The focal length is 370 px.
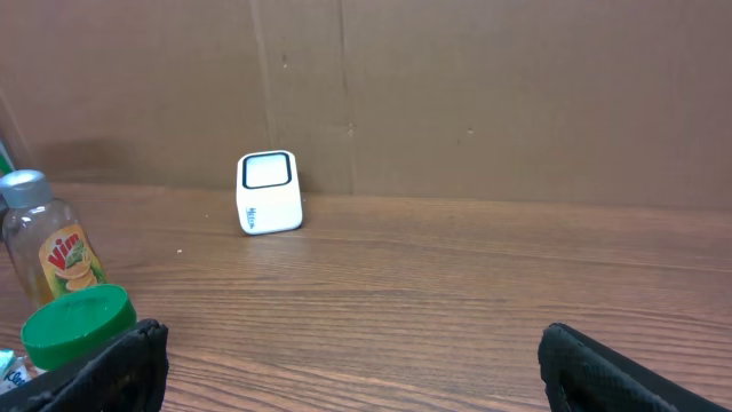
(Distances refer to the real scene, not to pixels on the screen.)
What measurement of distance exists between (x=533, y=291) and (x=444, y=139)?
0.911 feet

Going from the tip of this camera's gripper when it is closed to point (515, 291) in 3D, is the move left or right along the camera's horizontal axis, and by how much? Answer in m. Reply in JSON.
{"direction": "right", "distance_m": 0.164}

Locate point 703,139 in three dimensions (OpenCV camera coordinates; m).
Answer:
(0.464, -0.089, 0.499)

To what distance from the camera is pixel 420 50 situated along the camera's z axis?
0.54 meters

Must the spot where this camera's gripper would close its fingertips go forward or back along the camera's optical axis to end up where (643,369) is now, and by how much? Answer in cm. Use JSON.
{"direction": "back", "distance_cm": 2.6}

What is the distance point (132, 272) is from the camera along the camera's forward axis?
1.532ft

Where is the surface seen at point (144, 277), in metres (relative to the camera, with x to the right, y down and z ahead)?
(-0.269, 0.090, 0.455)

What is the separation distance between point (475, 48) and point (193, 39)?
1.487 feet

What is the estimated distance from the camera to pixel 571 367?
0.08 m

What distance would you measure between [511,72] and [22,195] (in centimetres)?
57.1

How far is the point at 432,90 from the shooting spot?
558 millimetres

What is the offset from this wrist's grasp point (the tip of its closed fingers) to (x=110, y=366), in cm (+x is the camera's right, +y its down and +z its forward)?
(-5.0, -0.2, -2.1)

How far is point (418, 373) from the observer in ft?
1.01

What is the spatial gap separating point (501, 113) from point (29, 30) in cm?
85.9

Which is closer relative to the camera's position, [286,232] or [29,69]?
[286,232]

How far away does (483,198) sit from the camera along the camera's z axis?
61.0cm

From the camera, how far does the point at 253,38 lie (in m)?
0.59

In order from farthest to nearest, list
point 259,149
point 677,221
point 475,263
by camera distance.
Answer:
point 259,149 > point 677,221 > point 475,263

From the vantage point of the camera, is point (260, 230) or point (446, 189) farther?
point (446, 189)

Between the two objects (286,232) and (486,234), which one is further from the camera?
(286,232)

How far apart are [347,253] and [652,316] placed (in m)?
0.33

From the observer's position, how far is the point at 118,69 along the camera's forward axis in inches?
26.59

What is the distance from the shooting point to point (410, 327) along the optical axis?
1.169 feet

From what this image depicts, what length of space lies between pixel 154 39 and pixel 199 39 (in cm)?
8.9

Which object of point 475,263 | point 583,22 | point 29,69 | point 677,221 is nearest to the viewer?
point 475,263

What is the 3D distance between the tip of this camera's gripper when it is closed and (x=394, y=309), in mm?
296

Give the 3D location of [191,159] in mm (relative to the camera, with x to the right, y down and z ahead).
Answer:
(-333, -87, 720)
